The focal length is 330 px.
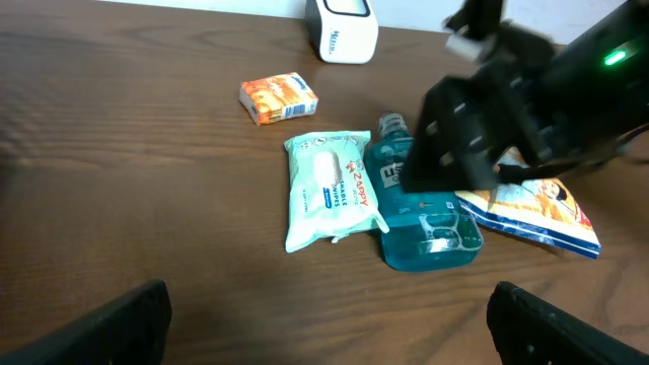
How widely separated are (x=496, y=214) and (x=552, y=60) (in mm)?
166

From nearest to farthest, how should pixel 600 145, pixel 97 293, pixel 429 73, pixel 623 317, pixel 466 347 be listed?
1. pixel 600 145
2. pixel 97 293
3. pixel 466 347
4. pixel 623 317
5. pixel 429 73

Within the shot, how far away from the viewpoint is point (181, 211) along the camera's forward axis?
10.45 inches

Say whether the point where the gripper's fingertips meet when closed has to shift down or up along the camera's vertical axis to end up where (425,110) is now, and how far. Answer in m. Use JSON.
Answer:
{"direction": "up", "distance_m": 0.080}

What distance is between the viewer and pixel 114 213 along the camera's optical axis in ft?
0.82

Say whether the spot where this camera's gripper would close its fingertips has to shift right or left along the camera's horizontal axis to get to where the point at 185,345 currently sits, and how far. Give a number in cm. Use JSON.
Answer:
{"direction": "left", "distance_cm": 8.6}

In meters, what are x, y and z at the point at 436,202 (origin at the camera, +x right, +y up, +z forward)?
(0.092, -0.016, 0.276)

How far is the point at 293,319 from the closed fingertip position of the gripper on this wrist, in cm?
14.6

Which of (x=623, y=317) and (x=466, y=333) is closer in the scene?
(x=466, y=333)

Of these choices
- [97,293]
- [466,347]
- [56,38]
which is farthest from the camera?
[56,38]

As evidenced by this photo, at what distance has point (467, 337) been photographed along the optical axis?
244 millimetres

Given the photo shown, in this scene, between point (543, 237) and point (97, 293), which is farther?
point (543, 237)

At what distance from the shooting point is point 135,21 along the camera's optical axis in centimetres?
45.9

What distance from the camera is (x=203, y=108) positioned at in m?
0.36

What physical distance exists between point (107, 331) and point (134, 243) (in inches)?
7.53

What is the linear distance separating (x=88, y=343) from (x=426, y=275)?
250 mm

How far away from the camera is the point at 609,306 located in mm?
291

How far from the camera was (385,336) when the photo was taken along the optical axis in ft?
0.76

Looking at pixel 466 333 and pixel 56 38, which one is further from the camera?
pixel 56 38

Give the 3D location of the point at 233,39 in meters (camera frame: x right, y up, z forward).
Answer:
(-0.137, 0.213, 0.485)

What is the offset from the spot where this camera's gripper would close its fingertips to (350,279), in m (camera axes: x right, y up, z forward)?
(0.020, -0.041, 0.161)

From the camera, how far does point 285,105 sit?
1.156ft

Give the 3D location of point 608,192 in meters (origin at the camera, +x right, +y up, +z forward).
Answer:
(0.364, -0.012, 0.419)

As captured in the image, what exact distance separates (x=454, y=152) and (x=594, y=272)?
0.25 metres

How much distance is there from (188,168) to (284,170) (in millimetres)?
88

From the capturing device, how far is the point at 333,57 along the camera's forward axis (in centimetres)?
48.7

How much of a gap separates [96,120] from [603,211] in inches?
22.21
